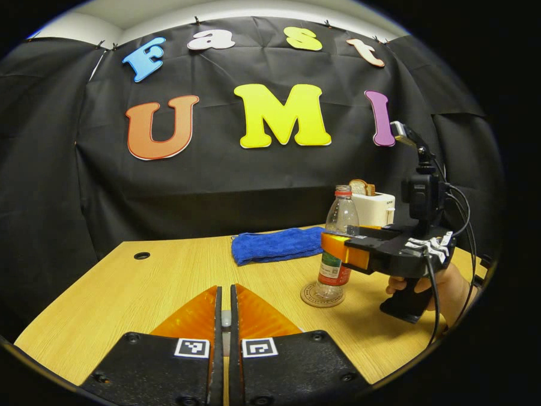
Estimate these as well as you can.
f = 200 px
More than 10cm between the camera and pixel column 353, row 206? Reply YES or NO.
YES

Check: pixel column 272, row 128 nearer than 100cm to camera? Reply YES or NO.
YES

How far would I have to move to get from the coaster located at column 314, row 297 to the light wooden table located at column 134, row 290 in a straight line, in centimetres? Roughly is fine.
37

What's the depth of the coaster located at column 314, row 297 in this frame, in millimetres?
309

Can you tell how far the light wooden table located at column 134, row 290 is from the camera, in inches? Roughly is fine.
11

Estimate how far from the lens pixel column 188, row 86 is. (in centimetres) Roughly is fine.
58

